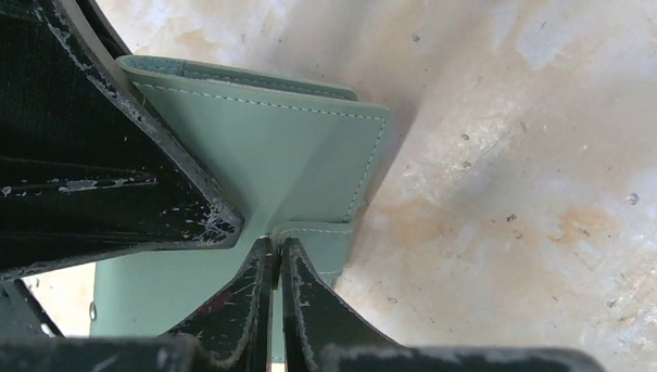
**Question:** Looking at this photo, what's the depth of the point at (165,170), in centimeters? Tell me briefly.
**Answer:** Measured from the camera, the point at (165,170) is 11.6 centimeters away.

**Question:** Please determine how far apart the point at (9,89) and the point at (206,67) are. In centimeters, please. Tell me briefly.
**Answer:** Taking depth into account, the point at (9,89) and the point at (206,67) are 5.0 centimeters apart.

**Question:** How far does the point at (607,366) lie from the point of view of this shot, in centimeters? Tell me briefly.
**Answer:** The distance from the camera to the point at (607,366) is 14.1 centimeters.

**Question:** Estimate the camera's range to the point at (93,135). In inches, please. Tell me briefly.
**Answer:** Seen from the camera, the point at (93,135) lies at a depth of 4.0 inches.

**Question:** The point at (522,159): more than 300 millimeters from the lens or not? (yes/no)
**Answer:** no

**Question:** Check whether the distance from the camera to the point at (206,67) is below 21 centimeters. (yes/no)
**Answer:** yes

